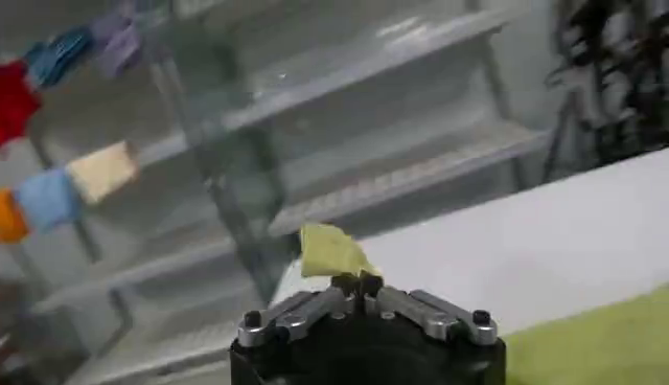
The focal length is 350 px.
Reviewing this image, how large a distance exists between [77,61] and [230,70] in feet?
1.58

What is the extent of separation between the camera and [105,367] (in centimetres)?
138.2

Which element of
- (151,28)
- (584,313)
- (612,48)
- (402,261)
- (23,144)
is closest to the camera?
(584,313)

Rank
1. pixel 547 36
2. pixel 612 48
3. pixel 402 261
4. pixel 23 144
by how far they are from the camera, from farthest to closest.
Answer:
pixel 23 144, pixel 547 36, pixel 612 48, pixel 402 261

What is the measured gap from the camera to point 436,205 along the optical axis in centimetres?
142.1

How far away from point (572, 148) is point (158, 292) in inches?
73.68

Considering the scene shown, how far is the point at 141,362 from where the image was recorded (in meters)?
1.33

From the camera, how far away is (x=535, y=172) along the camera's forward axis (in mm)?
1425

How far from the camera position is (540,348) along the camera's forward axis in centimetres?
29.3

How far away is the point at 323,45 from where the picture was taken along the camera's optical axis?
132.3 cm

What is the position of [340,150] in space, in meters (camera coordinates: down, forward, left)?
(-0.190, 1.407, -0.019)

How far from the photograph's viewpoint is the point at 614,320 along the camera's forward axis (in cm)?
29.3

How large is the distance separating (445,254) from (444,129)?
974 mm

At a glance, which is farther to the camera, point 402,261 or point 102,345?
point 102,345

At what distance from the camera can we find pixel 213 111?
41.45 inches

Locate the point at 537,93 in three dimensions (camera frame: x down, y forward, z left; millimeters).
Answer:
(-382, 1269, -749)

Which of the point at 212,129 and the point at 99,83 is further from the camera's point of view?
the point at 99,83

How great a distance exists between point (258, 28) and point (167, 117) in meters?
0.52

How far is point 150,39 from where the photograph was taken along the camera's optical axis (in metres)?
0.86

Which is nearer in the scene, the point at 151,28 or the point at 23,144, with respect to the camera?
the point at 151,28

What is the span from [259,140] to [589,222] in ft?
3.83

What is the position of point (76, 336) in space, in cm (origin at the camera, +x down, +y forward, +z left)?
(70.4, 172.9, 130.7)

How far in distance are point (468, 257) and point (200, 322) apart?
1322 mm
